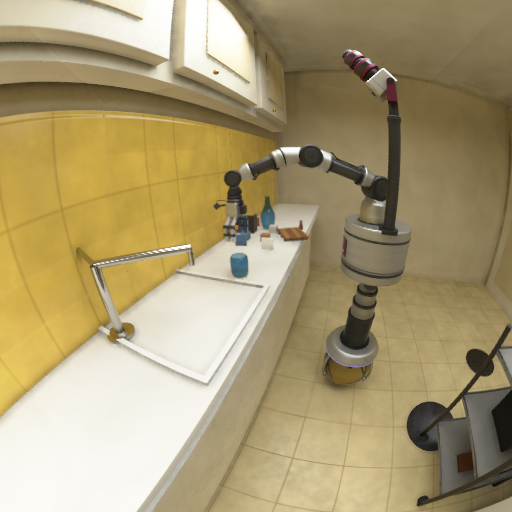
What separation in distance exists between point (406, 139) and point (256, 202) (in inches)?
80.07

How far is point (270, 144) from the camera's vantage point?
225.0 cm

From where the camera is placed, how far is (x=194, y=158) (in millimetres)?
1101

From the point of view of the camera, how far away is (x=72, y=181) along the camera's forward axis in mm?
510

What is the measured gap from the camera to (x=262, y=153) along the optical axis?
205.2cm

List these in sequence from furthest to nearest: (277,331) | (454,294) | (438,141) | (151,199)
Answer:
1. (454,294)
2. (438,141)
3. (277,331)
4. (151,199)

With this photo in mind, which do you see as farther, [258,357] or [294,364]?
[294,364]

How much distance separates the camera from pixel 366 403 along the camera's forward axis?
3.793ft

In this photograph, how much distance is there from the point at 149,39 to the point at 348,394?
2133 millimetres

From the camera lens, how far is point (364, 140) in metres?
2.241

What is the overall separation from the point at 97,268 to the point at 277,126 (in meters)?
2.211

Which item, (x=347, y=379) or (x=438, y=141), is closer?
(x=347, y=379)

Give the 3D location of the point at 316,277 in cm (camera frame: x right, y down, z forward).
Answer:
(78.2, 27.8, 281.4)

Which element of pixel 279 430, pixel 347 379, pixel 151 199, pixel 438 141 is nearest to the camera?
pixel 151 199

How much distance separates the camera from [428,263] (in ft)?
8.112

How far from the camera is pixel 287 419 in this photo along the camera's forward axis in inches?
44.88

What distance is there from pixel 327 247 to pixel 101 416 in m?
2.976

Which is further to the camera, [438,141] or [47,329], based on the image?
[438,141]

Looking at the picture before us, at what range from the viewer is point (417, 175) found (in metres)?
2.142

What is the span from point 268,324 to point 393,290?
1993 mm

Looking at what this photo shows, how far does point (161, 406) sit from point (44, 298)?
1.552 ft

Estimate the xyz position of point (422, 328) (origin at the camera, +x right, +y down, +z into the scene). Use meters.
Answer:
(1.648, 0.718, 1.709)

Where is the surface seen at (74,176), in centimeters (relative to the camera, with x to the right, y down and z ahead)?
(-57.4, -25.1, 51.3)
